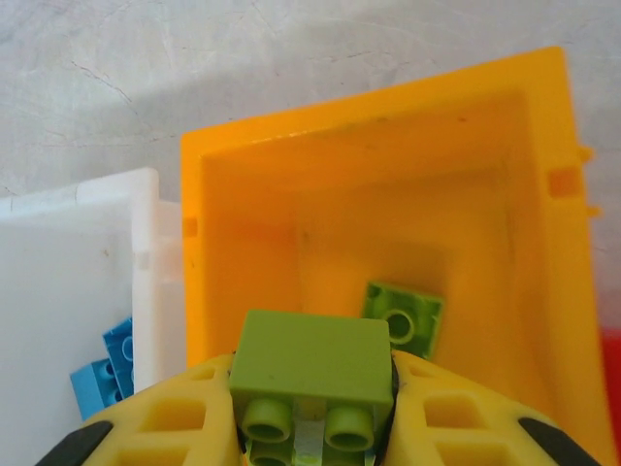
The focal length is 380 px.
Distance from the claw tips to the orange bin at (543, 194) is estimated at 7.3 centimeters.
